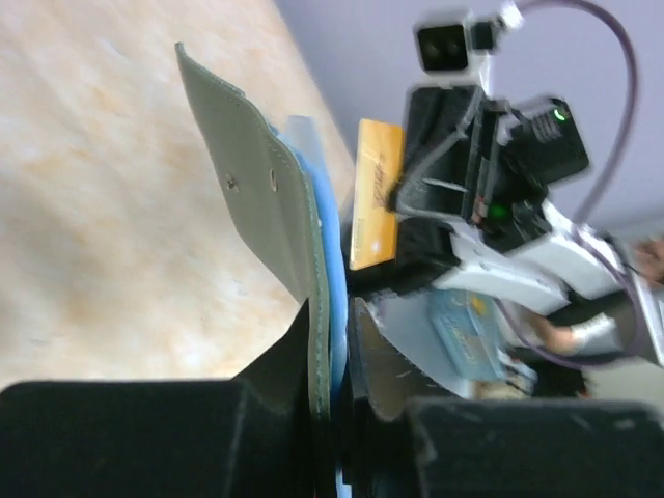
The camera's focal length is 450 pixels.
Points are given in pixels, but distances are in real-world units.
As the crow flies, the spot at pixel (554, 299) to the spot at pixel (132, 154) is 54.0 cm.
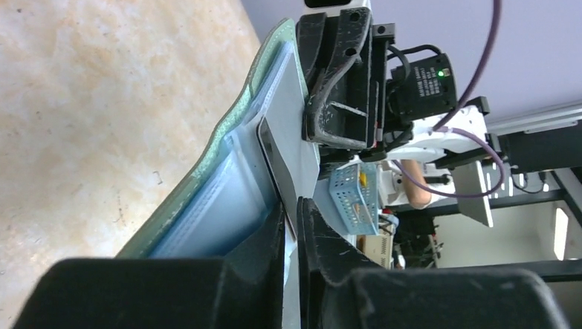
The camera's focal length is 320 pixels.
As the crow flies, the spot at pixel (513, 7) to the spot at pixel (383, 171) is 89.1 cm.
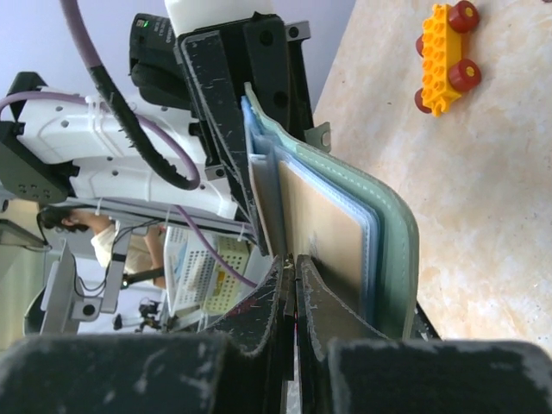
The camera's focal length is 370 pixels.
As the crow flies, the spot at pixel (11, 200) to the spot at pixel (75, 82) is 29.4 cm.
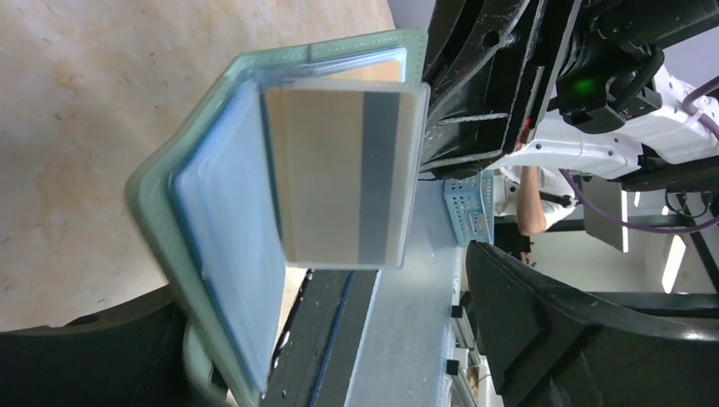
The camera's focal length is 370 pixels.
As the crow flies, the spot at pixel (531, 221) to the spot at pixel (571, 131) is 99.5 cm.
